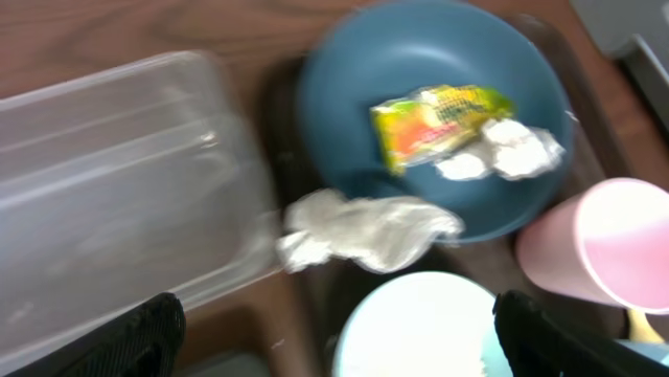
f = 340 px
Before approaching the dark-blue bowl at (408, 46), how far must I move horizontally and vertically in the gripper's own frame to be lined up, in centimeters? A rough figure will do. Shift 6 cm to the right and 5 cm up.
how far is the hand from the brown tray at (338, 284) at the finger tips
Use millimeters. I estimate 170 mm.
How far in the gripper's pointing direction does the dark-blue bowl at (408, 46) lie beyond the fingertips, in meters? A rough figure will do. 0.26 m from the fingertips.
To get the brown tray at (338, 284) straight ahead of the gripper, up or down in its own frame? In the gripper's frame, pointing straight at the brown tray at (338, 284) requires the gripper to move down.
